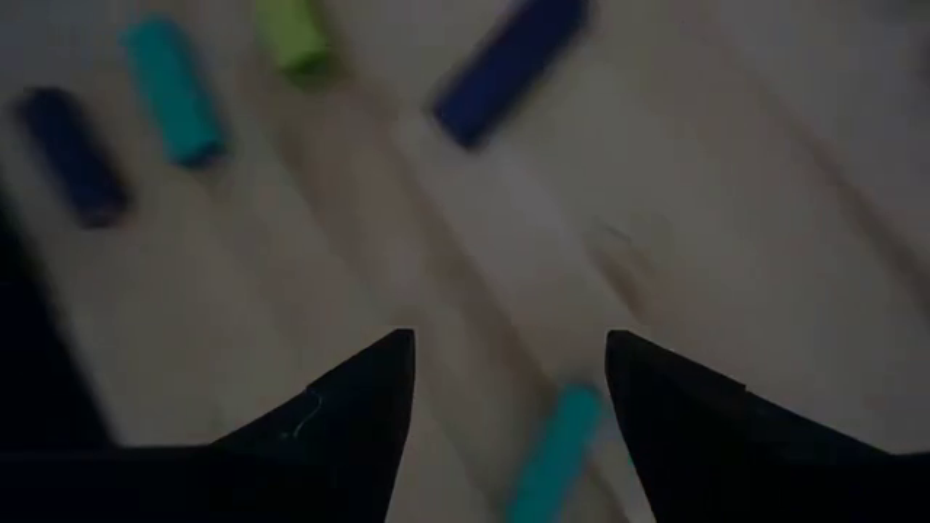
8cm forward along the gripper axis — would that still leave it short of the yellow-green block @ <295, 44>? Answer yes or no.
Yes.
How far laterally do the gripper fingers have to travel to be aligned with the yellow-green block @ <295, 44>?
Left: 8.8cm.
